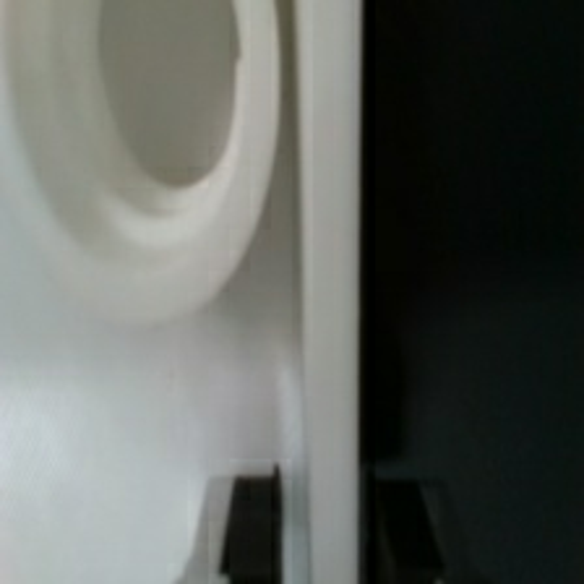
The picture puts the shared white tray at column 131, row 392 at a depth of 91 mm.
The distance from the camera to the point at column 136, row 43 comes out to 77 mm.
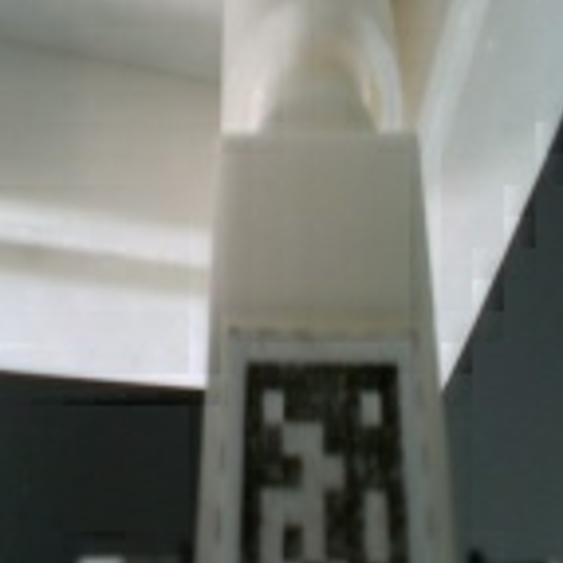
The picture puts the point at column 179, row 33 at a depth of 134 mm.
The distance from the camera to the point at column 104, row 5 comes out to 130 mm.
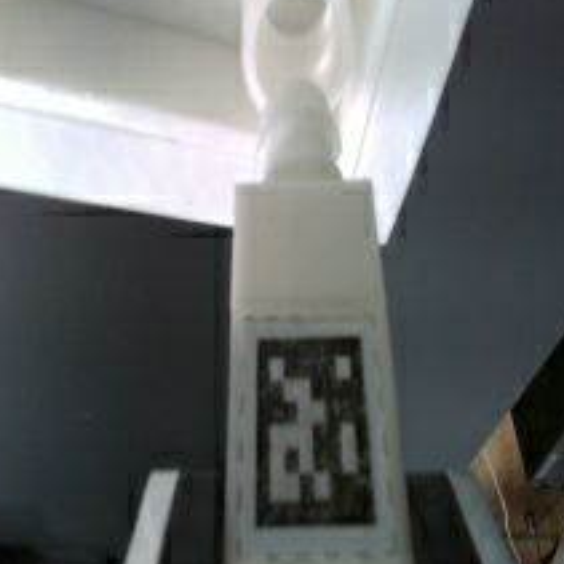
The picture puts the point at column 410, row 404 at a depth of 281 mm.
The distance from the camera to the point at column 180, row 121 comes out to 132 mm.
